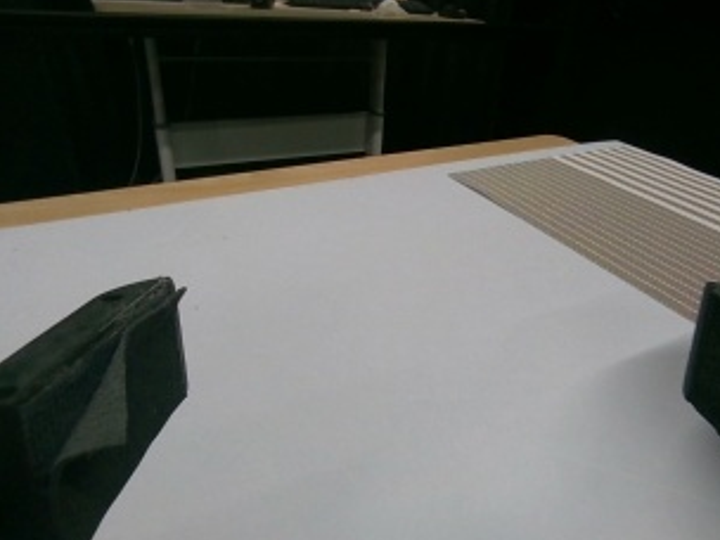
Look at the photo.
Input: The spot at [285, 335] is how far from the spot at [91, 226] (centimetres)?
Output: approximately 20.2 centimeters
Input: Range to the spot at [183, 313] (centimetres)?
Output: approximately 30.1 centimeters
Input: What depth does the camera see the spot at [91, 226] at (centimetres)?
Output: approximately 39.2 centimeters
Input: From where the camera sits, does the spot at [676, 181] lie nearer than the spot at [285, 335]?
Output: no
Input: Range to the spot at [500, 408] (centimetres)?
Output: approximately 25.0 centimeters
Input: Please tell me the depth of the spot at [323, 214] as seen from the camera. Report lengths in centimetres.
Output: approximately 42.7 centimeters
Input: Kindly provide the distance between the spot at [500, 408] and the spot at [150, 512]. Report lengths in centimetres.
Output: approximately 16.0 centimeters
Input: how far between the spot at [183, 313] and the spot at [676, 181]
Report lengths in centimetres.
Output: approximately 51.4 centimeters
